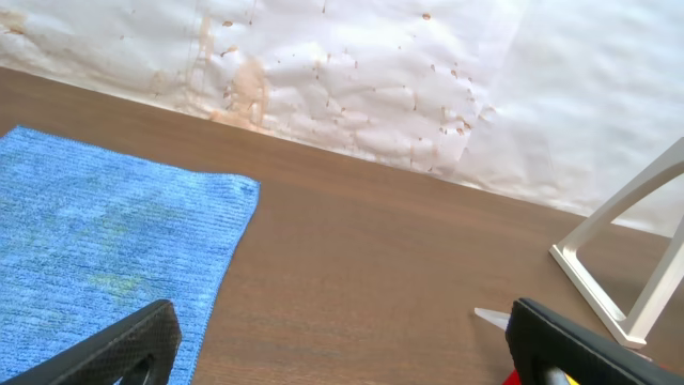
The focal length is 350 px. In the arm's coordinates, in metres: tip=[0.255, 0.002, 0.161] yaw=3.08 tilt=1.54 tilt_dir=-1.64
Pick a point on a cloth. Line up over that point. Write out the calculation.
Cloth: pixel (96, 246)
Where the gripper would land: below the image
Offset right in the image ≈ -0.184 m
Offset up in the image ≈ 0.164 m
Image right, in the arm's axes = (cos(yaw), sin(yaw)) = (cos(3.08), sin(3.08)) = (-0.998, 0.062)
Image up, in the arm's axes = (-sin(yaw), cos(yaw)) = (-0.062, -0.998)
Move = offset right × image right + offset up × image up = -0.184 × (-0.998, 0.062) + 0.164 × (-0.062, -0.998) = (0.173, -0.175) m
Target = tip + move = (0.255, 0.002) + (0.173, -0.175) = (0.428, -0.173) m
Length of the move = √(0.173² + (-0.175)²) = 0.246 m
Lined up before moving (within 0.02 m)? 0.246 ≥ 0.02, so no
